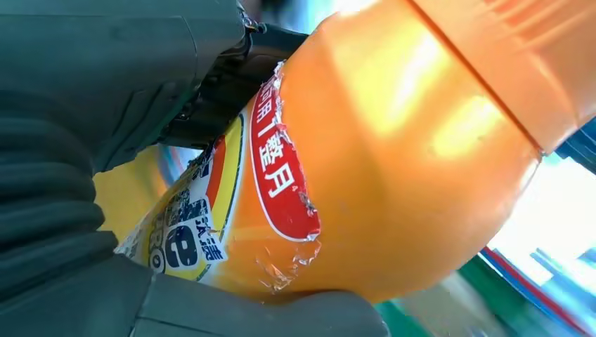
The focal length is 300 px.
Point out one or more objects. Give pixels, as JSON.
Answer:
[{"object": "label", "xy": [281, 169]}]

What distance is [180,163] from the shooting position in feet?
1.40
